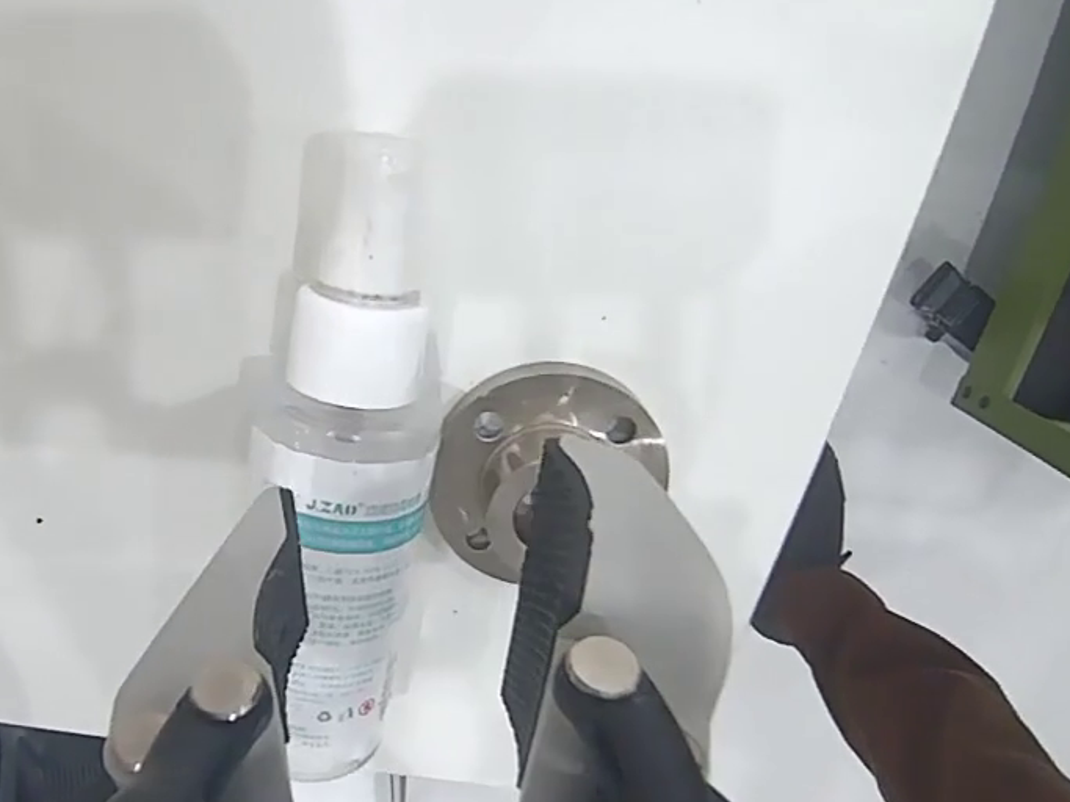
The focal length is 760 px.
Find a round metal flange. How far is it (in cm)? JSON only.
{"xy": [495, 429], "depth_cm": 17.0}
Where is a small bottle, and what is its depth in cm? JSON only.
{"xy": [350, 429], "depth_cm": 14.6}
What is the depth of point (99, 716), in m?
0.229
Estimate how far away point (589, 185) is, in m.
0.150
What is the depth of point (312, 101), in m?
0.145
